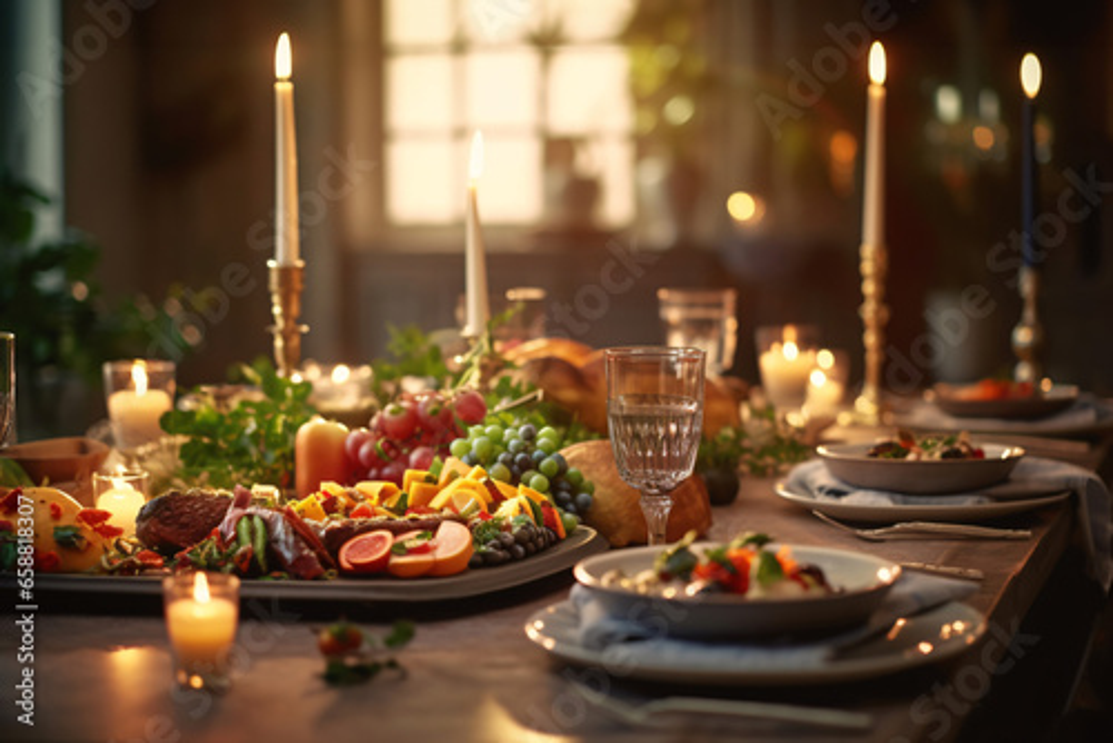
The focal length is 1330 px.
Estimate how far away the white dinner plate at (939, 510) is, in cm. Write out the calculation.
Edge pixels: (774, 488), (1062, 501)
Actual span ≈ 33.5 cm
Apparent span = √((1062 − 774)² + (501 − 488)²) = 288 px
Depth = focal length × actual span / apparent span = 1330 × 33.5 / 288 = 154.7 cm
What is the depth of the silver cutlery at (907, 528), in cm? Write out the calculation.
Edge pixels: (817, 517), (1031, 537)
Actual span ≈ 23.7 cm
Apparent span = √((1031 − 817)² + (537 − 517)²) = 215 px
Depth = focal length × actual span / apparent span = 1330 × 23.7 / 215 = 146.6 cm
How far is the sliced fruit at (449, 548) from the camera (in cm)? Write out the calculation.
Edge pixels: (451, 520), (451, 575)
Actual span ≈ 4.8 cm
Apparent span = 575 − 520 = 55 px
Depth = focal length × actual span / apparent span = 1330 × 4.8 / 55 = 116.1 cm
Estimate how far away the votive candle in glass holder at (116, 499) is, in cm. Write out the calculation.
Edge pixels: (123, 468), (124, 536)
Actual span ≈ 7.2 cm
Apparent span = √((124 − 123)² + (536 − 468)²) = 68 px
Depth = focal length × actual span / apparent span = 1330 × 7.2 / 68 = 140.8 cm
